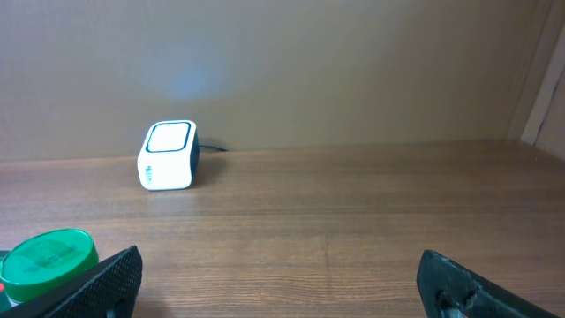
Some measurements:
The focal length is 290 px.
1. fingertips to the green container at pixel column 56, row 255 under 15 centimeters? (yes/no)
no
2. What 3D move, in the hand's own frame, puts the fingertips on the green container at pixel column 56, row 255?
19.4 centimeters to the left, then 10.7 centimeters down, then 11.5 centimeters forward
